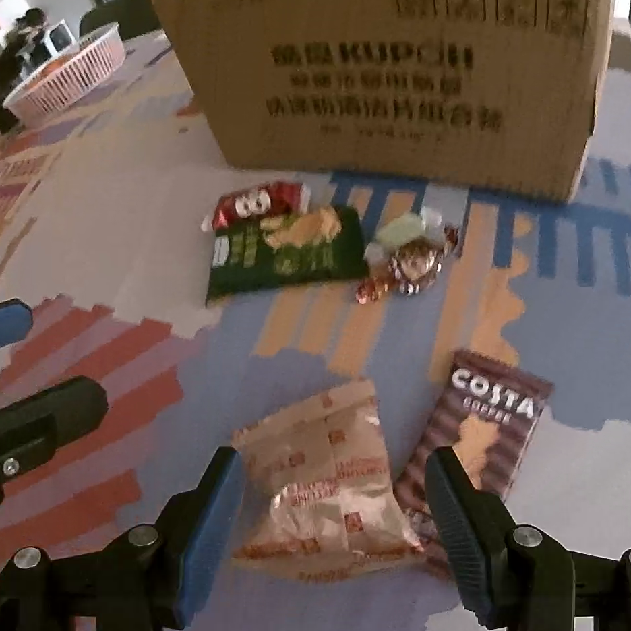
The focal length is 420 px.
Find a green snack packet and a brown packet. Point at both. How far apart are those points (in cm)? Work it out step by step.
Green snack packet: pixel (319, 245), depth ≈ 21.3 cm
Brown packet: pixel (334, 522), depth ≈ 12.4 cm
Gap in the image plane ≈ 10.8 cm
Depth gap = 21.3 − 12.4 = 8.9 cm
Total distance = √(gap in the image plane² + depth gap²) = √(10.8² + 8.9²) = 14.0 cm
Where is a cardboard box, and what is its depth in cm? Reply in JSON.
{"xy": [408, 45], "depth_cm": 15.1}
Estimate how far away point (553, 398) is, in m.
0.161
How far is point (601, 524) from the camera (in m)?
0.132
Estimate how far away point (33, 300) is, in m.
0.269
